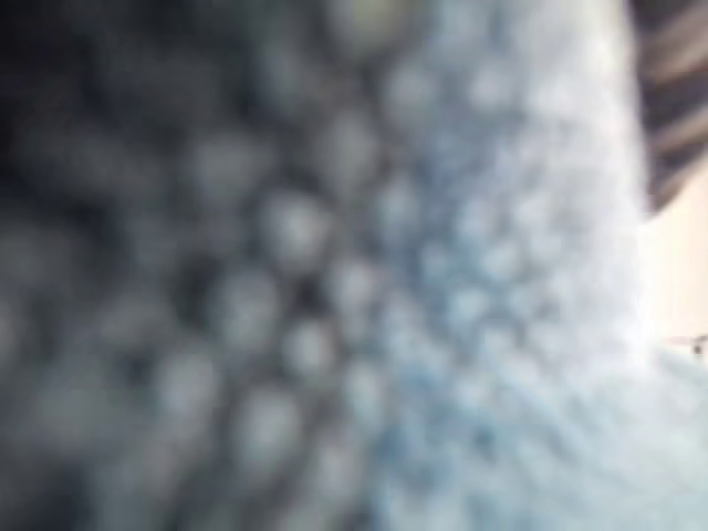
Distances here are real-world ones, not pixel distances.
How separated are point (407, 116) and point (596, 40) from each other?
1.78 inches

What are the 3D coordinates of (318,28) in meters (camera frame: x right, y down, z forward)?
(-0.005, -0.026, 0.035)

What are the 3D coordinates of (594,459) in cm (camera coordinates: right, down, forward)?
(2.8, 2.2, 3.9)

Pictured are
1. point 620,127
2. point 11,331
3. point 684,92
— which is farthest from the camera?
point 684,92

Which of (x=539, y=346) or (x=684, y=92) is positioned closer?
(x=539, y=346)

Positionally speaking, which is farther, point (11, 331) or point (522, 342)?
point (522, 342)

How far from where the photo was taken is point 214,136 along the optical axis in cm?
3.1

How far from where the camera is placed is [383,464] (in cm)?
3.0

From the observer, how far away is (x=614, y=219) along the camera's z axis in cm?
6.1

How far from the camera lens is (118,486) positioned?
15 millimetres

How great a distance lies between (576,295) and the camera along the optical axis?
5.1cm

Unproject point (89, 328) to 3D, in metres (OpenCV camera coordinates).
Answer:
(-0.014, 0.003, 0.016)

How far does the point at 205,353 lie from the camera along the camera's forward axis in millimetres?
19

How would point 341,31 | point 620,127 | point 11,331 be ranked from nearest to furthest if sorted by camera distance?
point 11,331 → point 341,31 → point 620,127

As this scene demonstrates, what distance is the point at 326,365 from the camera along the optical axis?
0.025 meters

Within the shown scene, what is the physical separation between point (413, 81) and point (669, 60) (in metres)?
0.098

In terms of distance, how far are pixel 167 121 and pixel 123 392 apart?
0.024 meters

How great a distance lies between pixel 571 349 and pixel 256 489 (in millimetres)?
47

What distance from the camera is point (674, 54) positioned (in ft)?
0.294

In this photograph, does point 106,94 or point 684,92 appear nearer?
point 106,94

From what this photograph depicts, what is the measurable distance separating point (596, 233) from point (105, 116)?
0.067 meters

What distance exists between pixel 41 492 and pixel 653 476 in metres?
0.059

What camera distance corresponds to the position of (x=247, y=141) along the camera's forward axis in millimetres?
32
